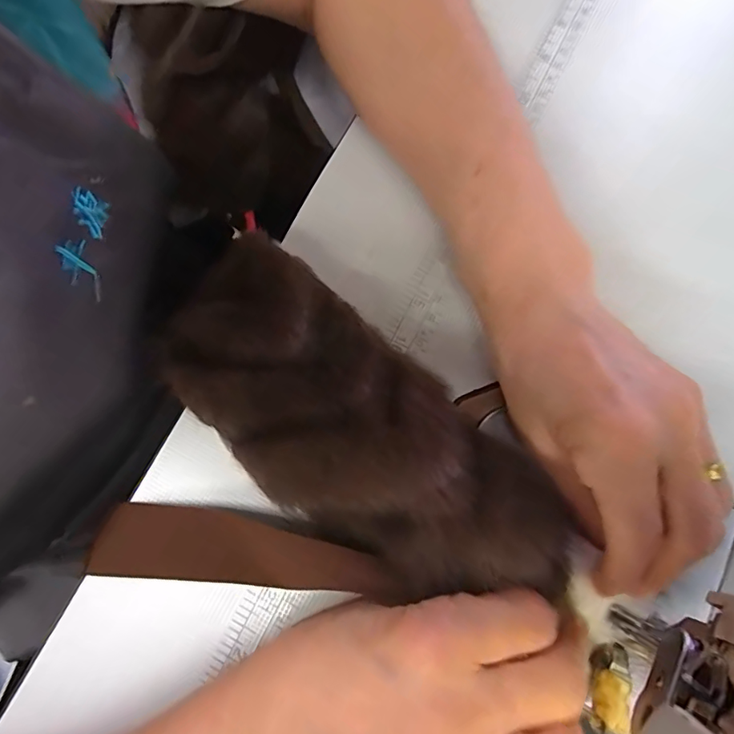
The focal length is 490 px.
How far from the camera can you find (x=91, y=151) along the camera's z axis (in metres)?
0.187

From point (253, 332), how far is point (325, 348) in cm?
3.3

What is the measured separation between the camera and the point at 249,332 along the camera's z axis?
0.211 metres

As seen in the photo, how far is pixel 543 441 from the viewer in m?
0.181

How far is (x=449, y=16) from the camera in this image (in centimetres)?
20.4

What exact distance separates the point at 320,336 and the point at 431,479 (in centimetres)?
7.7

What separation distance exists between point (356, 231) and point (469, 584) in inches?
6.65

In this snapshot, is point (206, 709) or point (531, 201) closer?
point (206, 709)

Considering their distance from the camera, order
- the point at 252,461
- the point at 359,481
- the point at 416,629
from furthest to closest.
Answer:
the point at 252,461
the point at 359,481
the point at 416,629

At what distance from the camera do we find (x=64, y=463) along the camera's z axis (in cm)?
22.9

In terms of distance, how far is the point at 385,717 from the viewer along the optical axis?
0.477ft

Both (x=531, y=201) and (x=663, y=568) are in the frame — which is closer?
(x=663, y=568)

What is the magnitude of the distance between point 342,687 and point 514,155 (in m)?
0.205

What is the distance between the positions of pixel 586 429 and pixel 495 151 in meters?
0.119

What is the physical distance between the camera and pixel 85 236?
7.59 inches

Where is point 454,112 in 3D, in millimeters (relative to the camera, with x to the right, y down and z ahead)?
(38, -109, 208)

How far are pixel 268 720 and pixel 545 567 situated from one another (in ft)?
0.344

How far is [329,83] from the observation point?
0.336 m

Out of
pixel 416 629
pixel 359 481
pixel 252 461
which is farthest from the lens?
pixel 252 461

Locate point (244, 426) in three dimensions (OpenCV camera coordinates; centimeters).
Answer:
(-5.2, 2.5, 20.6)

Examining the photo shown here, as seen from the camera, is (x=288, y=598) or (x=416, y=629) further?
(x=288, y=598)

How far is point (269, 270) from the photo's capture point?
0.221 m

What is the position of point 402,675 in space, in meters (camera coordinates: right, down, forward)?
(0.011, 0.091, 0.144)
